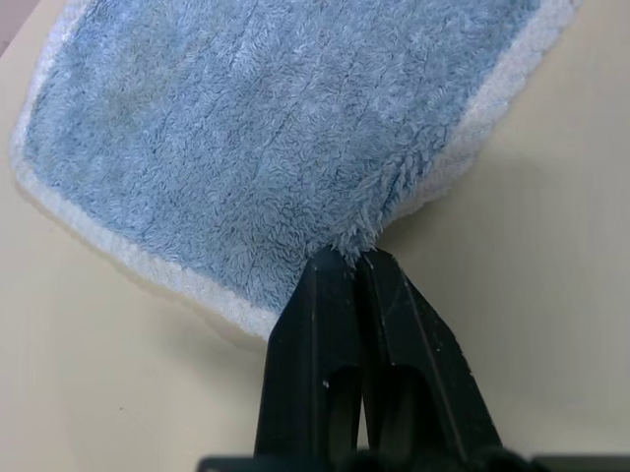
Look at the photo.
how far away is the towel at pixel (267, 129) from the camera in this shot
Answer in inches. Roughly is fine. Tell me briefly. Looking through the camera, the towel at pixel (267, 129) is about 5in away.
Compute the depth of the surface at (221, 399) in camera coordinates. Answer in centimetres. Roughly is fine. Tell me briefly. Seen from the camera, the surface at (221, 399) lies at a depth of 11cm.
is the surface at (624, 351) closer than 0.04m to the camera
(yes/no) no
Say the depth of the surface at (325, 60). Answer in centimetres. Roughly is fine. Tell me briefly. From where the picture was taken, the surface at (325, 60) is about 11cm away.
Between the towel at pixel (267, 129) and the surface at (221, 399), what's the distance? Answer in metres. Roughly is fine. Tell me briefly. The 3D distance between the towel at pixel (267, 129) and the surface at (221, 399) comes to 0.08m.
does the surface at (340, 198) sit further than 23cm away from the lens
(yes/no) no
